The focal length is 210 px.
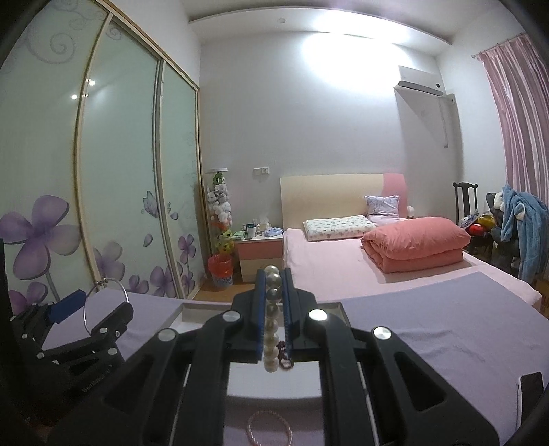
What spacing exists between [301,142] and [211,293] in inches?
70.12

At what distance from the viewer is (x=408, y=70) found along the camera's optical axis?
1.669 meters

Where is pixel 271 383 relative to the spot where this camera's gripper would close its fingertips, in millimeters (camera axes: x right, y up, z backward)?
(-4, -178, -94)

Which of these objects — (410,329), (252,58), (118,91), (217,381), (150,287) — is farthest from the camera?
(252,58)

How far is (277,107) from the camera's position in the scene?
205.3 cm

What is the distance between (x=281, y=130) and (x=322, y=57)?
1123 mm

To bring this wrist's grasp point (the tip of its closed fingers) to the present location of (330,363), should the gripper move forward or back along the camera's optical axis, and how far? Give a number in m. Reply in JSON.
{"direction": "back", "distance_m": 0.076}

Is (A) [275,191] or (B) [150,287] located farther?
(A) [275,191]

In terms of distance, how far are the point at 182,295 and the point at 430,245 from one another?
1.853m

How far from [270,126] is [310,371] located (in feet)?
7.361

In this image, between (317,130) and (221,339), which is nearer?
(221,339)

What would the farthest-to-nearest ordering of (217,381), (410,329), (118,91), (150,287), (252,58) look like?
(252,58)
(150,287)
(118,91)
(410,329)
(217,381)

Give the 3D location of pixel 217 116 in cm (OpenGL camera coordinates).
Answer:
(-63.1, 120.6, -209.7)

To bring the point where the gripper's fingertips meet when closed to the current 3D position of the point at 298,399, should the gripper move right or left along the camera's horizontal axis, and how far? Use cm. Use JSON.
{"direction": "right", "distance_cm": 2.5}

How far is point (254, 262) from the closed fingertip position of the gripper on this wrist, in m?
1.931

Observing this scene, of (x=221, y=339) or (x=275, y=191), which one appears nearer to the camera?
(x=221, y=339)

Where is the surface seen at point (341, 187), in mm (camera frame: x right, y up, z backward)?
(706, 379, -2106)

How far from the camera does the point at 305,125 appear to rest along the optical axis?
2.075 m

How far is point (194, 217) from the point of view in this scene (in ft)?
6.571

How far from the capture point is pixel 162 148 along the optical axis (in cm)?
141.7

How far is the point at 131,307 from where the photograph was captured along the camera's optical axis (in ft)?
0.460

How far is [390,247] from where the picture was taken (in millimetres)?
1040

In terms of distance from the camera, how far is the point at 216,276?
1957mm

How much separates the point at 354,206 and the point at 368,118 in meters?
1.043

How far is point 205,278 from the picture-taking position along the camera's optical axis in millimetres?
2157

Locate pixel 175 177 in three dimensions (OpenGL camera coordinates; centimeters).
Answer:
(-84.4, 39.6, -163.8)

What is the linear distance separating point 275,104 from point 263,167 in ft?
2.397
